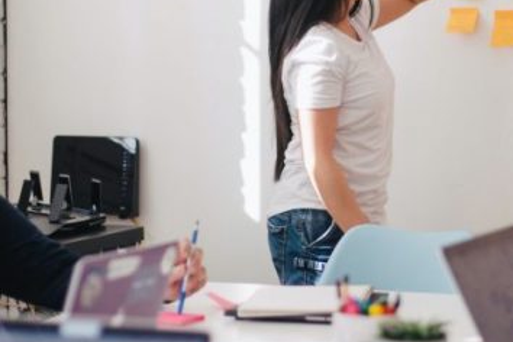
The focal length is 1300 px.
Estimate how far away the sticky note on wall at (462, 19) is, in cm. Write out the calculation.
Endpoints: (446, 21), (478, 21)
Real size ≈ 9.1 cm
Apparent size = 478 - 446 = 32 px
Distance = focal length · real size / apparent size = 1300 · 9.1 / 32 = 369.7 cm
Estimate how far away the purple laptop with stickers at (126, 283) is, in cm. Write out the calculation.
Endpoints: (69, 283), (169, 283)
Real size ≈ 12.2 cm
Apparent size = 169 - 69 = 100 px
Distance = focal length · real size / apparent size = 1300 · 12.2 / 100 = 158.6 cm
